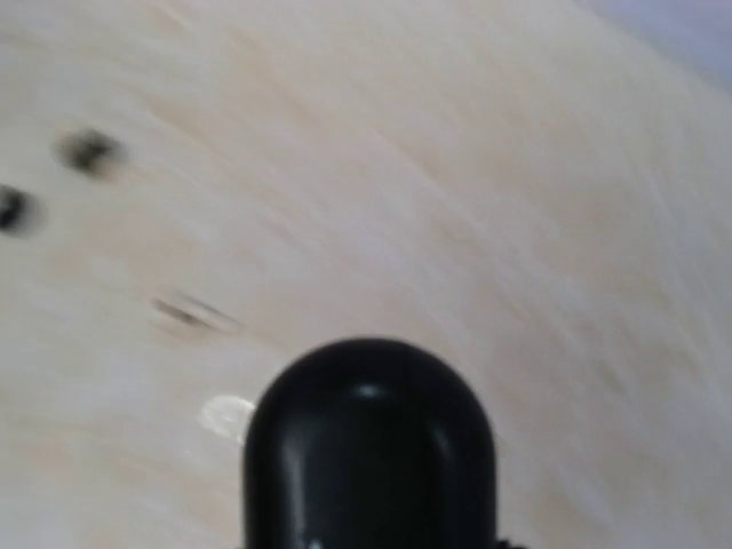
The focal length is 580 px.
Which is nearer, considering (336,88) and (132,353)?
(132,353)

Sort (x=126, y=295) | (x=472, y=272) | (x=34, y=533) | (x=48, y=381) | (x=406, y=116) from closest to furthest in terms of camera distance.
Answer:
(x=34, y=533) → (x=48, y=381) → (x=126, y=295) → (x=472, y=272) → (x=406, y=116)

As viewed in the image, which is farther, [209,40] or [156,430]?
[209,40]

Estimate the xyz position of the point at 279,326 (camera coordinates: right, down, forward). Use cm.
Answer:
(-3.8, 2.4, 27.3)

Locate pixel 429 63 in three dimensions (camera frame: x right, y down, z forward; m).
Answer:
(0.045, -0.137, 0.364)

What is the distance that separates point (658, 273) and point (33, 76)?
40.1 cm

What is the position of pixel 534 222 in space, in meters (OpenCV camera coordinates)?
(0.096, -0.029, 0.313)

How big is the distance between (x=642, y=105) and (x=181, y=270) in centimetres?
31.3

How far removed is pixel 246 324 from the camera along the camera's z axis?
0.893 feet

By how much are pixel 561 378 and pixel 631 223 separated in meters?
0.11

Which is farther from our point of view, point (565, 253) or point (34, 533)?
point (565, 253)

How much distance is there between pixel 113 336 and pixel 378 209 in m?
0.15

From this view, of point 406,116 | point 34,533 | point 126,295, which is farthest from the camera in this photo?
point 406,116

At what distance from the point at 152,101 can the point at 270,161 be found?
0.09 meters

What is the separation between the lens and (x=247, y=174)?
1.025ft

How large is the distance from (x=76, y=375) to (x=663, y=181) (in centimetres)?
34.7

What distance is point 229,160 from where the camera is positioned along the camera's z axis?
316 millimetres

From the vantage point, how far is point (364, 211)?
1.007 ft

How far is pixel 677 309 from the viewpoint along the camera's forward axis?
0.29 meters

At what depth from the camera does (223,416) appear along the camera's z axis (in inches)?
9.88

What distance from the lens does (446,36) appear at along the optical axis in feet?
1.24

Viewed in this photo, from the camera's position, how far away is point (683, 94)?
37.6 cm

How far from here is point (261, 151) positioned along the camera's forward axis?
0.32 metres
